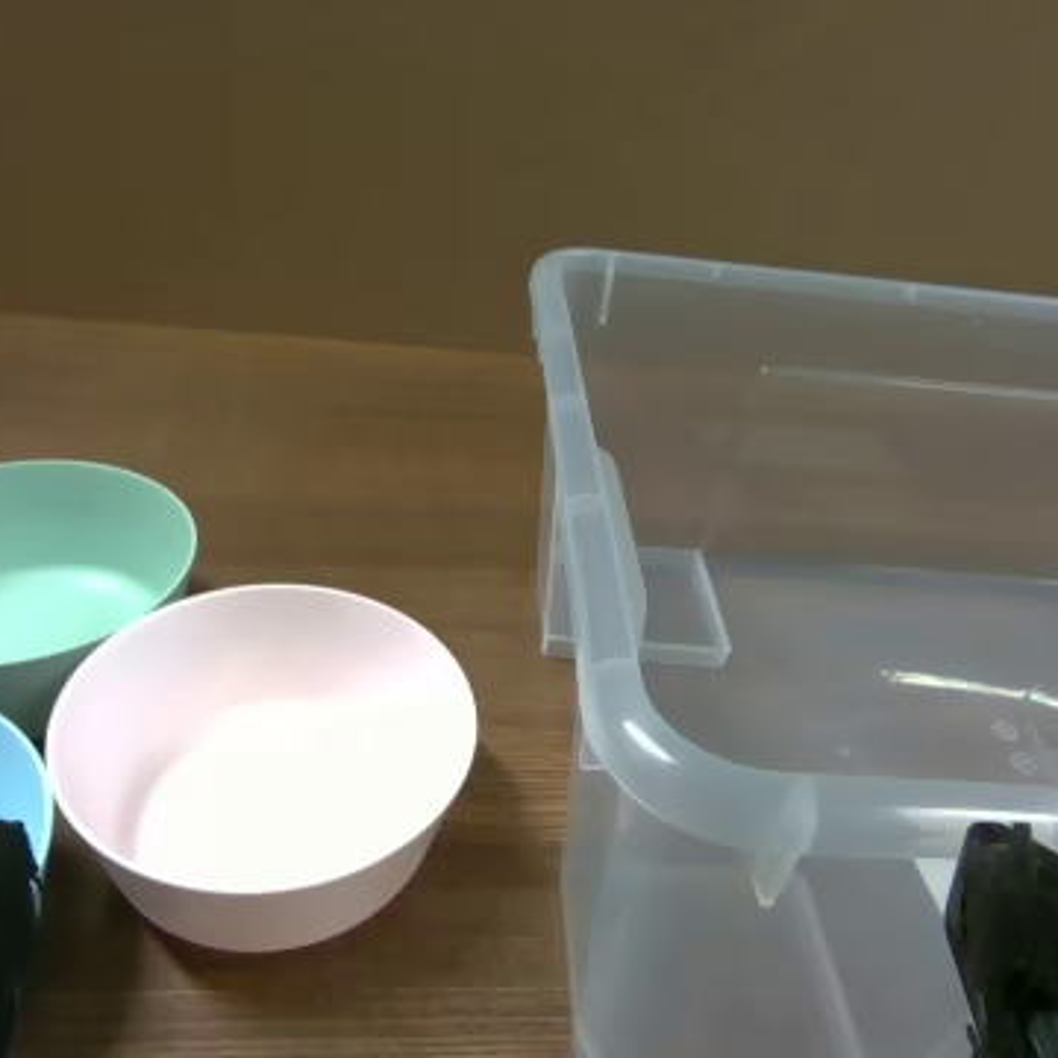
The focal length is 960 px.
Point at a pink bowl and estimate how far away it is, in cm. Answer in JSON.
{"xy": [265, 721], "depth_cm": 32.2}
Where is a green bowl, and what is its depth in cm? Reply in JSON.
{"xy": [10, 559], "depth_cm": 37.2}
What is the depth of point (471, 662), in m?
0.364
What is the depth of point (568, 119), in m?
0.540
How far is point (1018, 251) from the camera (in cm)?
59.0
